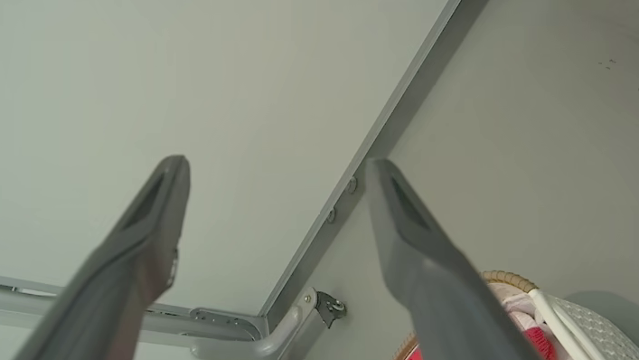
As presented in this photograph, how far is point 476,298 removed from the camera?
77 mm

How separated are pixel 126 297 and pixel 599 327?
44.8 cm

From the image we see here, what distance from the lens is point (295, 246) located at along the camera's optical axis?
969 mm

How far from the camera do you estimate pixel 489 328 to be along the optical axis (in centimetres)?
7.2

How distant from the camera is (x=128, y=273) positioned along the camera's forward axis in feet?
0.251

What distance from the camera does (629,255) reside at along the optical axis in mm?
497

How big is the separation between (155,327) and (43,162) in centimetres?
41.7

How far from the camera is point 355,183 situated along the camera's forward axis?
3.072 ft

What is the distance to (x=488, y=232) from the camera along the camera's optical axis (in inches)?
25.89

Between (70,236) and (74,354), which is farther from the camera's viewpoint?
(70,236)

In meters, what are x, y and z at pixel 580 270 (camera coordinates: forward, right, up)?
(0.537, 0.286, -0.098)

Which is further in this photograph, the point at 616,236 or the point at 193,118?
the point at 193,118

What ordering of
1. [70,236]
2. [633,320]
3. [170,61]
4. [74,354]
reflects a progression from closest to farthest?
[74,354]
[633,320]
[170,61]
[70,236]

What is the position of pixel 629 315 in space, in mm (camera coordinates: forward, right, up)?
(485, 303, -131)

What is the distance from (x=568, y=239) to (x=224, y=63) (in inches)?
20.57

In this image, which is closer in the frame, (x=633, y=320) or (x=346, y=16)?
(x=633, y=320)

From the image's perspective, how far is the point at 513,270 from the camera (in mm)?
611

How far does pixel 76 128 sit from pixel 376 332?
0.617 metres

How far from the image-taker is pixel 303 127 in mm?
798

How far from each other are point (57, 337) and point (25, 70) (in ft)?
2.309

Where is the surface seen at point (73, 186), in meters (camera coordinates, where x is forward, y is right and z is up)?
(0.750, -0.437, -0.015)

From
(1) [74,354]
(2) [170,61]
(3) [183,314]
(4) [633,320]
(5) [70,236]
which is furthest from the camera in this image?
(3) [183,314]

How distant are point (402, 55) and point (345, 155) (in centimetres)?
21.0
